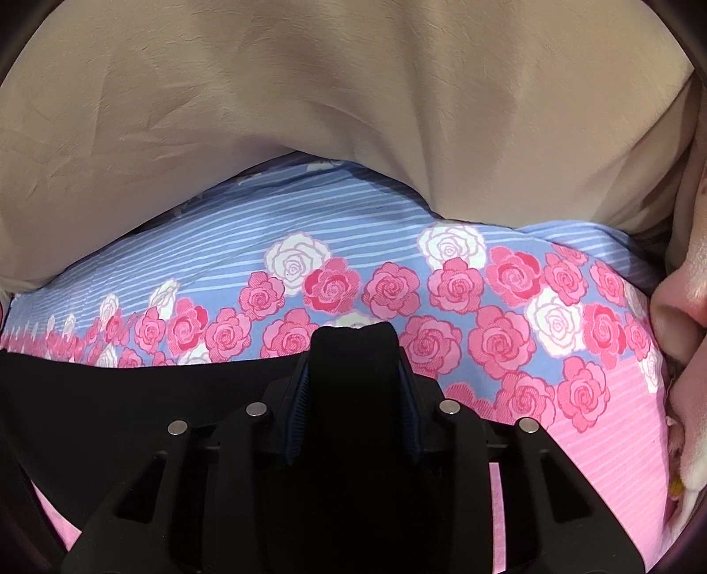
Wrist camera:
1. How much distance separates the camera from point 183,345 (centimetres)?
14 cm
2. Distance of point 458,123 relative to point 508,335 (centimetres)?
10 cm
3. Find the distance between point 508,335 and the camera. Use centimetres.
12 cm
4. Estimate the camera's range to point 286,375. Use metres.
0.12 m
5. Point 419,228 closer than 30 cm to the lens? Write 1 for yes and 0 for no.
1
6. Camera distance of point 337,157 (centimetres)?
16 cm
